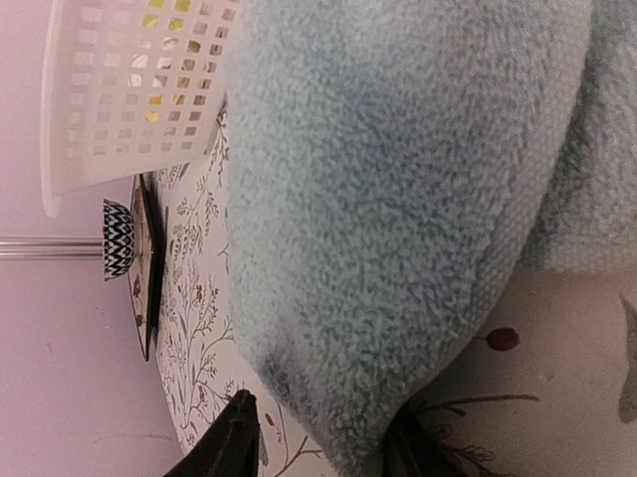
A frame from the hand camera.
1. Which side, left or right, should the arm veer to deliberately nudge the white perforated plastic basket located at (133, 84)?
Left
2. To push the towel located at (423, 144) off the farther of the photo's left and right edges, which side of it do I poke, right or left?
Right
